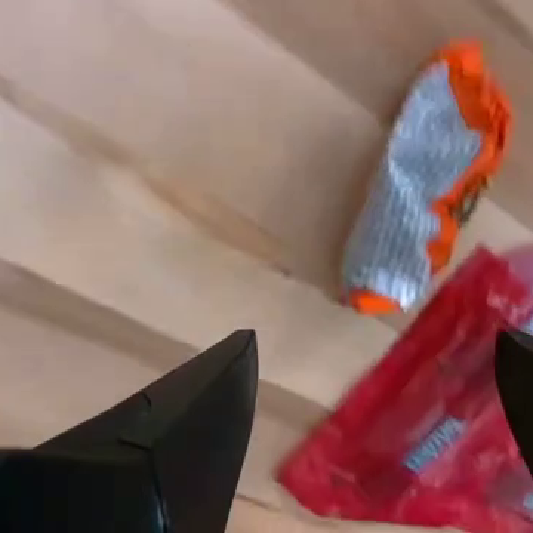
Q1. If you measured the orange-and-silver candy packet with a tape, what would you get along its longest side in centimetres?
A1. 7.6

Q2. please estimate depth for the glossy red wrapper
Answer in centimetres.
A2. 16.6

